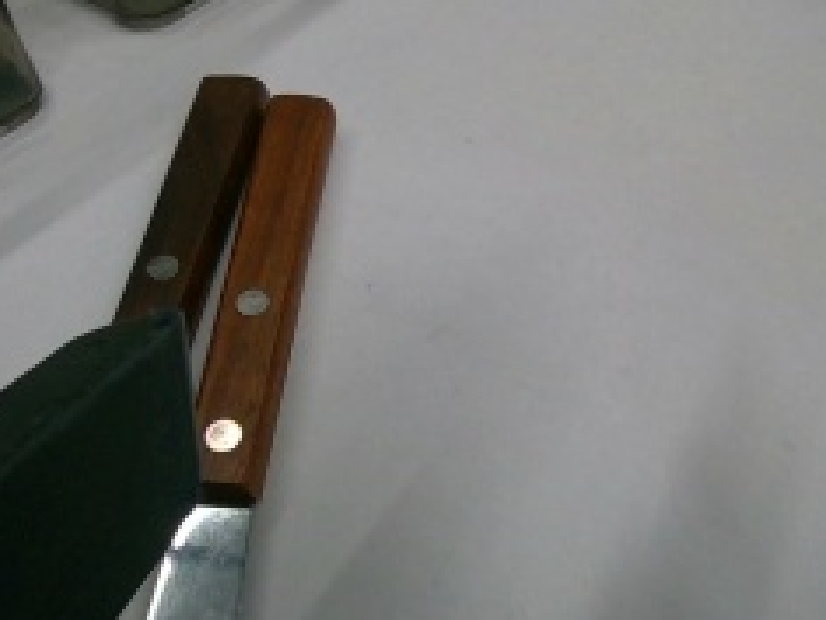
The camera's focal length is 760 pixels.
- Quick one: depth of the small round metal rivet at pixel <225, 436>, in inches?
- 5.0 in.
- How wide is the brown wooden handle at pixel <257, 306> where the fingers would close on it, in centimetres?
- 1.3 cm.
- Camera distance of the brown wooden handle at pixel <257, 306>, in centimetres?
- 14.4 cm.
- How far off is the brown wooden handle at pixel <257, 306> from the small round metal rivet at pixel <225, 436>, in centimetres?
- 2.7 cm.
